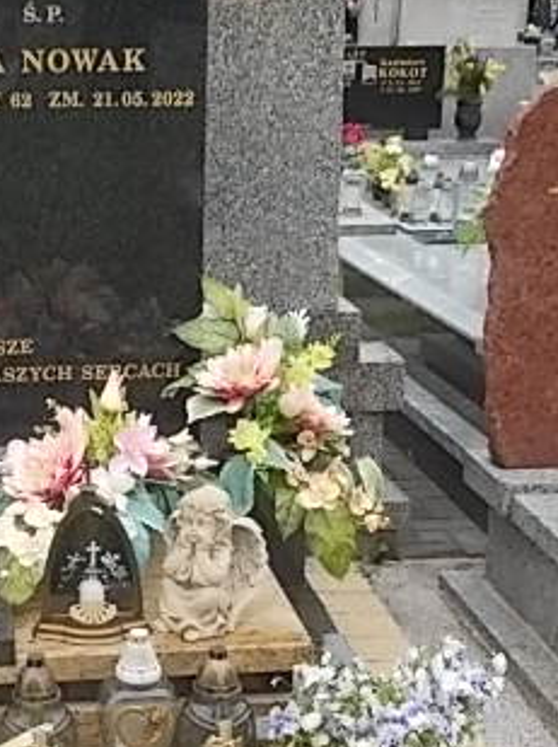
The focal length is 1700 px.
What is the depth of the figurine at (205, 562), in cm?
268.1
